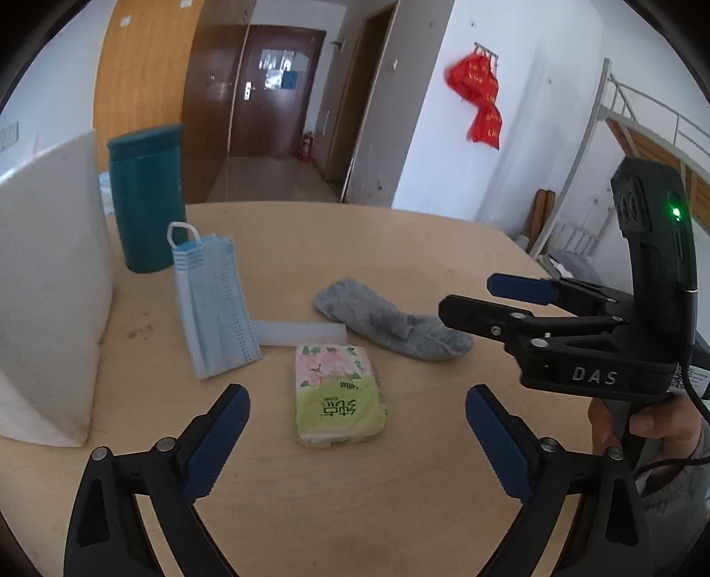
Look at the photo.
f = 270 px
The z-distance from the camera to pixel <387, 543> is 113 mm.
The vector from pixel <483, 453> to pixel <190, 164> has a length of 1884 mm.
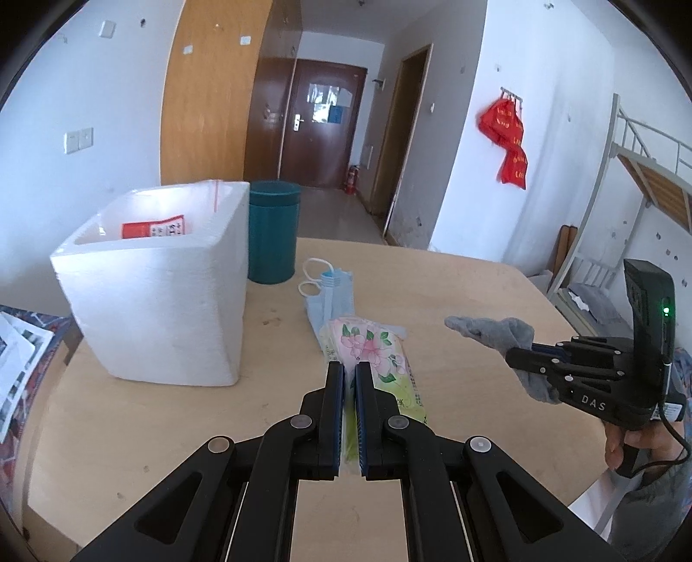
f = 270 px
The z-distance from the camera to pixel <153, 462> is 157 mm.
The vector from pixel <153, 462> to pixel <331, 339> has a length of 209 mm.
